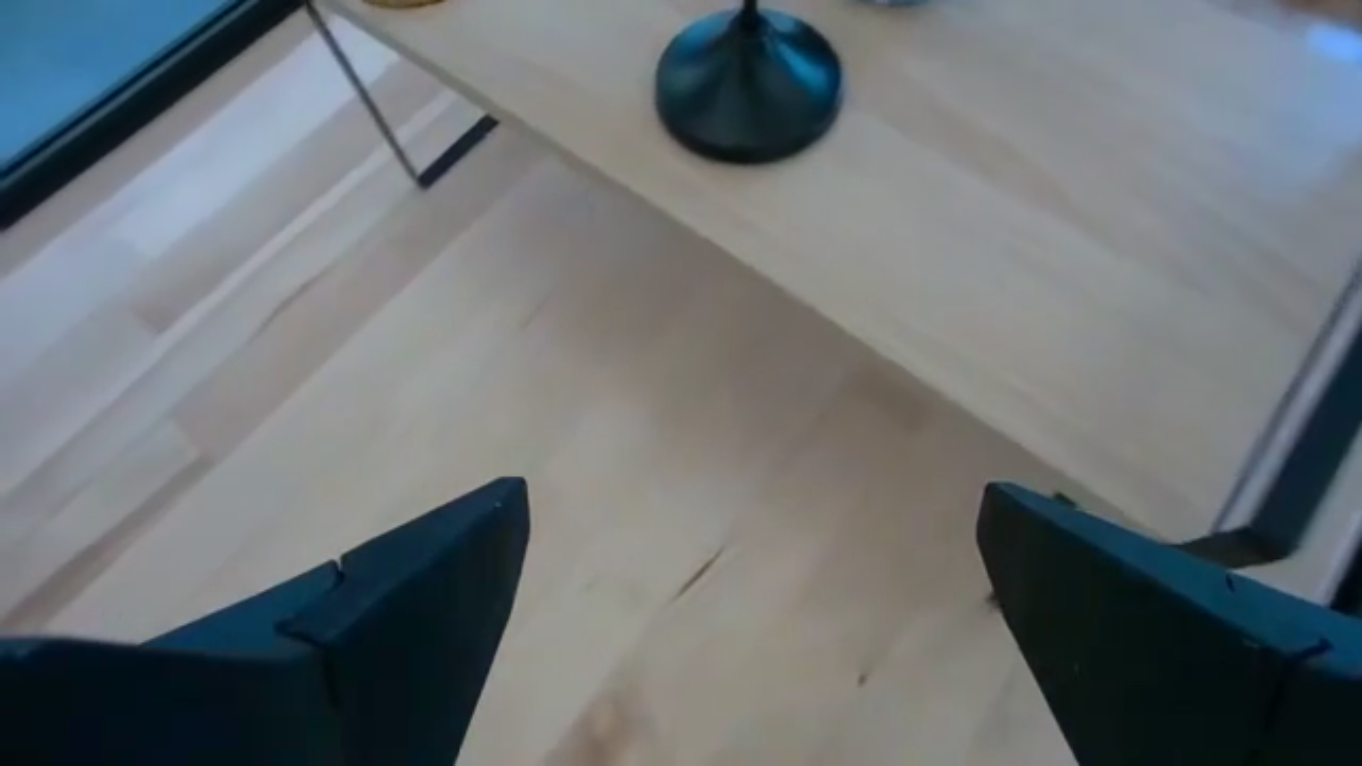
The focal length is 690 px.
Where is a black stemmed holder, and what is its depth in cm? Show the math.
Location: (750, 67)
Edge pixels: (656, 81), (841, 81)
Apparent span = 841 - 656 = 185 px
Physical span ≈ 6.6 cm
Distance from the camera = focal length · physical span / apparent span = 690 · 6.6 / 185 = 24.6 cm
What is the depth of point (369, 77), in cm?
46.9
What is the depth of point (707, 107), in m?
0.238
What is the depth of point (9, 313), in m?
0.412
